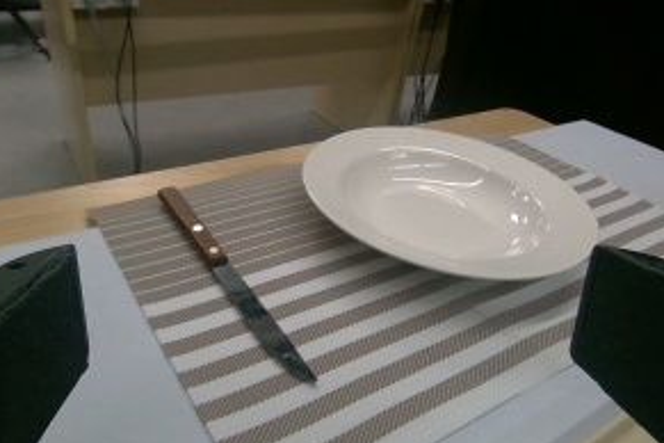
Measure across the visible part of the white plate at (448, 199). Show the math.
Physical span ≈ 20.8 cm
Edges: (304, 166), (597, 239)
Span in pixels = sqrt((597 - 304)^2 + (239 - 166)^2) = 302 px
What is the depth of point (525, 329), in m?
0.304
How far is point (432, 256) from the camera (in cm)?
31.2
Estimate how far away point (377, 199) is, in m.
0.403
